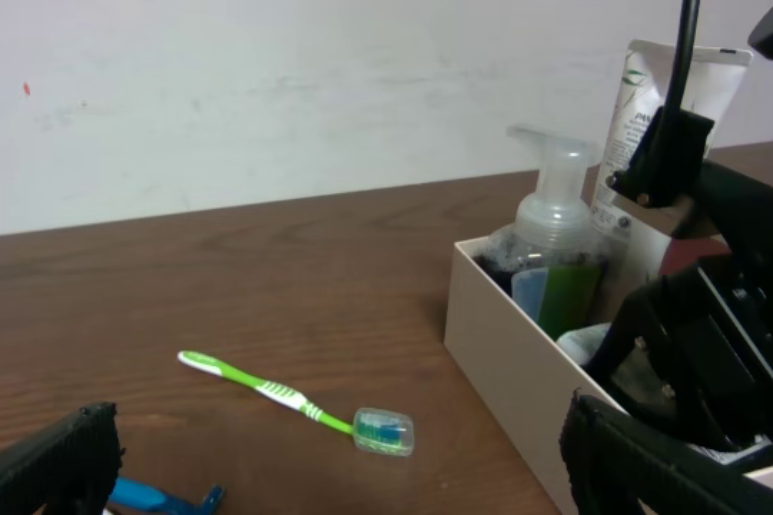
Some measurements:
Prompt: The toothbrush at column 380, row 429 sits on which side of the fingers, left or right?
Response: Right.

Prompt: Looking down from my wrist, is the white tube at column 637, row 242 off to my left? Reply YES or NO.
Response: NO.

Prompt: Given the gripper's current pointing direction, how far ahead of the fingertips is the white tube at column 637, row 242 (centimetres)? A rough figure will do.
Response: 19 centimetres.

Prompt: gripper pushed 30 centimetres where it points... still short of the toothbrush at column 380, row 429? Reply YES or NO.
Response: NO.

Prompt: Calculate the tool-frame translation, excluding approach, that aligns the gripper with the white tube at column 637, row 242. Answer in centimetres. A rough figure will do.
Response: Right 19 centimetres, down 5 centimetres.

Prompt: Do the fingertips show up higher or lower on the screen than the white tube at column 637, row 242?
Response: Lower.

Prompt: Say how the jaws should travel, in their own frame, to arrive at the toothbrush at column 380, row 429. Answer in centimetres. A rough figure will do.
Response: Right 3 centimetres, down 14 centimetres, forward 13 centimetres.

